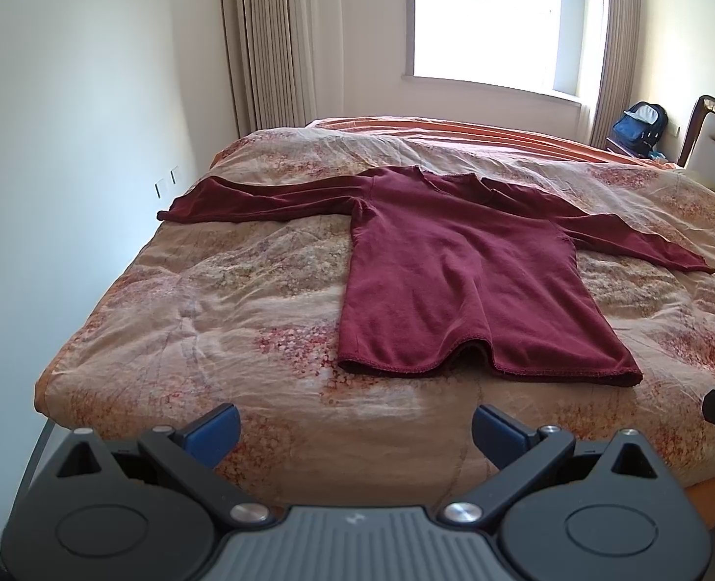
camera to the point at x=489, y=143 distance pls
1404 mm, roughly.

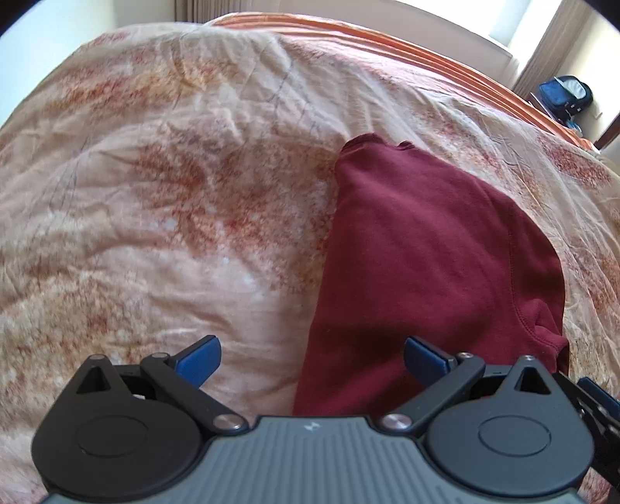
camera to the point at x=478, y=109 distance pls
447 mm, roughly.

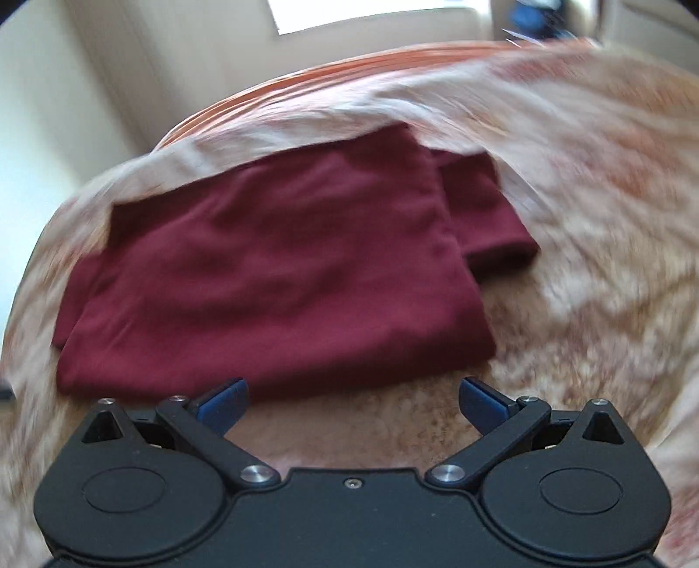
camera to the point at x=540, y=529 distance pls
37 mm, roughly.

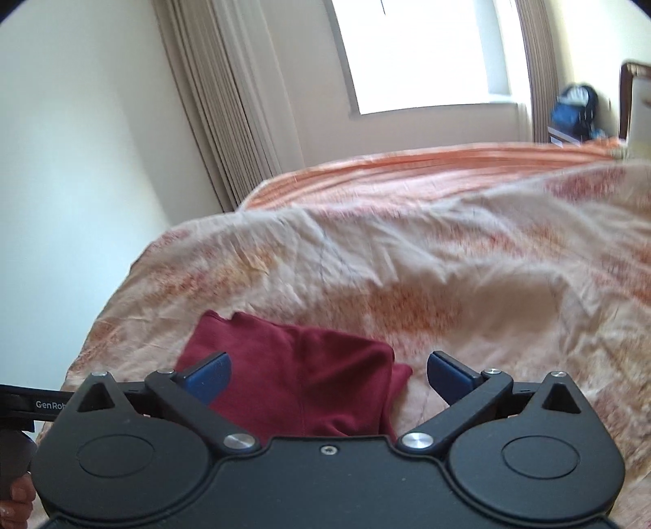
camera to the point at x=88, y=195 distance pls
1181 mm, roughly.

